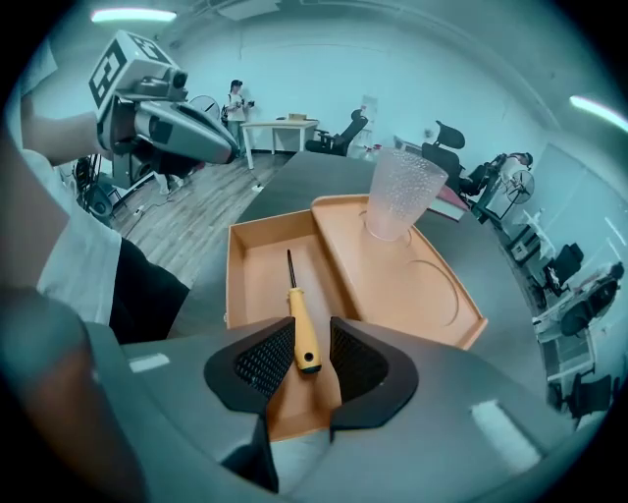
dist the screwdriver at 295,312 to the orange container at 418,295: 13.2 centimetres
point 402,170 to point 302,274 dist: 17.6 centimetres
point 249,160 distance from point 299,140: 112.1 centimetres
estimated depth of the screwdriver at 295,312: 15.5 centimetres
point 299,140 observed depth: 258.6 centimetres
